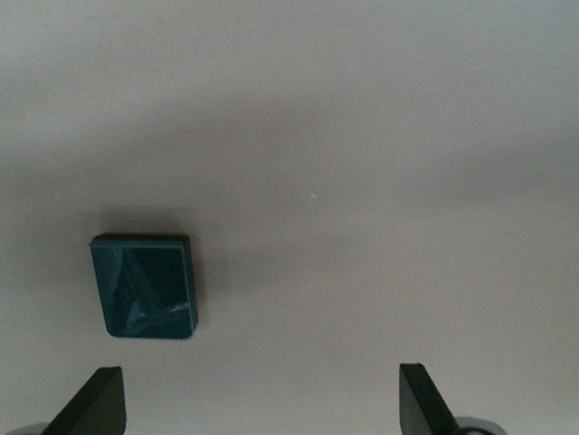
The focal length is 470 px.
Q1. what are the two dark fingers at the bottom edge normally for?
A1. They're gripper fingers, used to grasp and hold objects.

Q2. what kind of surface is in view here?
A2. a plain, pale grey surface

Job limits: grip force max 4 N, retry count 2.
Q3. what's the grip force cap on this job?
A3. 4 N

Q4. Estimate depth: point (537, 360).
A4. The estimated depth of point (537, 360) from the camera is 35.7cm.

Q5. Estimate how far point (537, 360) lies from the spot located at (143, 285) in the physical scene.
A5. The direct distance between the spot located at (143, 285) and point (537, 360) works out to 30.4cm.

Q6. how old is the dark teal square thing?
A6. Can't tell its age from the photo.

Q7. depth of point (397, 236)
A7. From where the picture was taken, point (397, 236) is about 33.2cm away.

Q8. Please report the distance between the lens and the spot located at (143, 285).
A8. The photo places the spot located at (143, 285) at a depth of 34.8cm.

